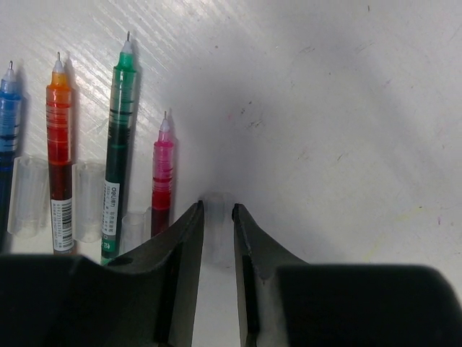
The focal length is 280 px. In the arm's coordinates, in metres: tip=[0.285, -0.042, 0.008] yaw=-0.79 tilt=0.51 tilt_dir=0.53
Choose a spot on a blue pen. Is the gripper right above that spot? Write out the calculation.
Blue pen: at (11, 121)
Where the gripper would land: (218, 206)
Offset right in the picture ≈ -0.089 m
Offset up in the picture ≈ 0.048 m
Picture right, in the arm's axes = (cos(yaw), sin(yaw)) = (cos(-0.79), sin(-0.79)) = (0.704, -0.710)
Picture up, in the arm's axes = (-sin(yaw), cos(yaw)) = (0.710, 0.704)
Move = offset right * picture right + offset up * picture up = -0.089 * (0.704, -0.710) + 0.048 * (0.710, 0.704) = (-0.029, 0.097) m
Goal = tip + move = (0.285, -0.042) + (-0.029, 0.097) = (0.256, 0.055) m
Distance to move = sqrt((-0.029)^2 + 0.097^2) = 0.101 m
Lined up (within 0.02 m)? 0.101 >= 0.02, so no
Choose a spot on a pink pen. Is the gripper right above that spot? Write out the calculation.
Pink pen: at (162, 157)
Where the gripper would land: (218, 206)
Offset right in the picture ≈ -0.026 m
Offset up in the picture ≈ 0.030 m
Picture right, in the arm's axes = (cos(yaw), sin(yaw)) = (cos(-0.79), sin(-0.79)) = (0.704, -0.710)
Picture up, in the arm's axes = (-sin(yaw), cos(yaw)) = (0.710, 0.704)
Move = offset right * picture right + offset up * picture up = -0.026 * (0.704, -0.710) + 0.030 * (0.710, 0.704) = (0.003, 0.040) m
Goal = tip + move = (0.285, -0.042) + (0.003, 0.040) = (0.288, -0.002) m
Distance to move = sqrt(0.003^2 + 0.040^2) = 0.040 m
Lined up (within 0.02 m)? 0.040 >= 0.02, so no
